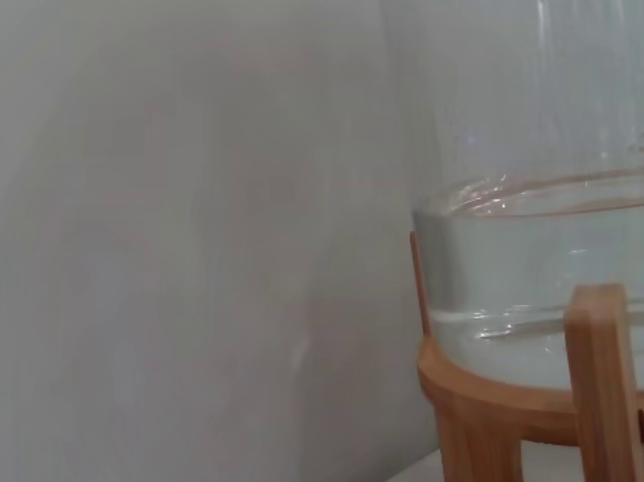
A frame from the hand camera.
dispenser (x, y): 579,198
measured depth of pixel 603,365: 22.6 cm.
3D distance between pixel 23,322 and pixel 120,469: 8.3 cm.
